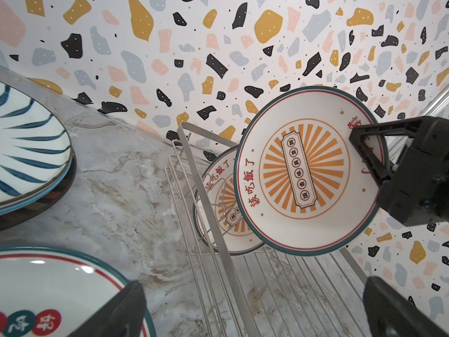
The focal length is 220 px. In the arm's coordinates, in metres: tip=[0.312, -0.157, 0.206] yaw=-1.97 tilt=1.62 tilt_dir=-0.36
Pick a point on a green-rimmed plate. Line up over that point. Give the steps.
Green-rimmed plate: pixel (7, 288)
Spot straight below the gripper: below the image
Gap right in the image ≈ -0.117 m
Gap up in the image ≈ 0.064 m
Image right, in the arm's axes = (cos(yaw), sin(yaw)) = (cos(-1.97), sin(-1.97)) = (-0.389, -0.921)
Image up, in the arm's axes = (-sin(yaw), cos(yaw)) = (0.921, -0.389)
Move = gap right × image right + gap up × image up = -0.117 × (-0.389, -0.921) + 0.064 × (0.921, -0.389) = (0.104, 0.083) m
Target = tip + move = (0.312, -0.157) + (0.104, 0.083) = (0.416, -0.074) m
Length of the move = √(0.104² + 0.083²) = 0.133 m
Lined up already (within 0.02 m)? 0.133 ≥ 0.02, so no
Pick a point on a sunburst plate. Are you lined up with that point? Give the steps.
Sunburst plate: pixel (304, 169)
Spot straight below the gripper: below the image
Gap right in the image ≈ 0.066 m
Gap up in the image ≈ 0.175 m
Image right, in the arm's axes = (cos(yaw), sin(yaw)) = (cos(-1.97), sin(-1.97)) = (-0.389, -0.921)
Image up, in the arm's axes = (-sin(yaw), cos(yaw)) = (0.921, -0.389)
Move = gap right × image right + gap up × image up = 0.066 × (-0.389, -0.921) + 0.175 × (0.921, -0.389) = (0.136, -0.129) m
Target = tip + move = (0.312, -0.157) + (0.136, -0.129) = (0.448, -0.286) m
Length of the move = √(0.136² + (-0.129)²) = 0.187 m
Lined up (within 0.02 m)? 0.187 ≥ 0.02, so no
